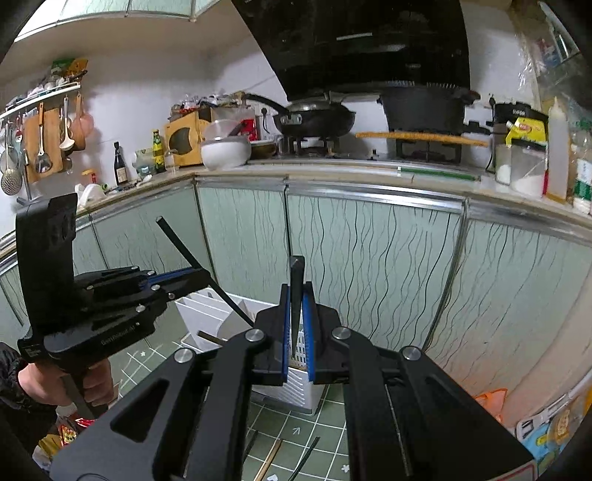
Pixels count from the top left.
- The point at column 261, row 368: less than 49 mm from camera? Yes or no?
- No.
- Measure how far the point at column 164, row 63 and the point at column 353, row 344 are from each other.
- Straight line: 1688 mm.
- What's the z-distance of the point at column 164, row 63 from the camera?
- Roughly 960 mm from the viewpoint.
